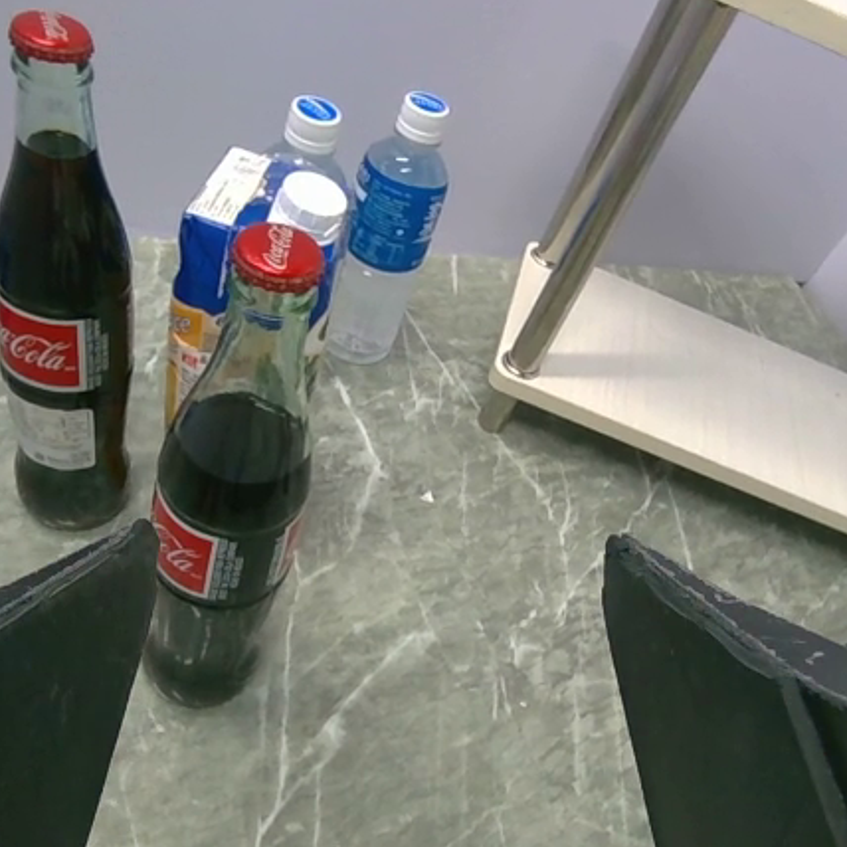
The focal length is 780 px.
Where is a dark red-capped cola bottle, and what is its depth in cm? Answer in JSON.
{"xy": [234, 470], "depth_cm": 27.6}
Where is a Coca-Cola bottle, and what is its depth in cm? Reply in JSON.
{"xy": [62, 252], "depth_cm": 32.5}
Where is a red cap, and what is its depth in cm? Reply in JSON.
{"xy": [52, 36], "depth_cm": 27.3}
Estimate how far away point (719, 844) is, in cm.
9.4
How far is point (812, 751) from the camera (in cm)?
7.2
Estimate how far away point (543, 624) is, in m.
0.520
